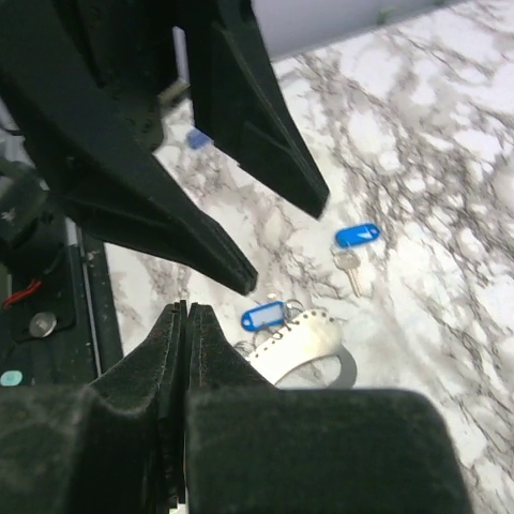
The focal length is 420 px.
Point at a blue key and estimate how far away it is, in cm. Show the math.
Location: (360, 235)
Edges: (336, 240), (379, 230)
Span in pixels = √((379 - 336)² + (240 - 230)²) = 44 px
True span ≈ 4.8 cm
Depth = focal length · true span / span in pixels = 420 · 4.8 / 44 = 45.8 cm
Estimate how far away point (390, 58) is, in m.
0.590
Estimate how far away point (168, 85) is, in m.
0.185
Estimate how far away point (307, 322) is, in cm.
40.5
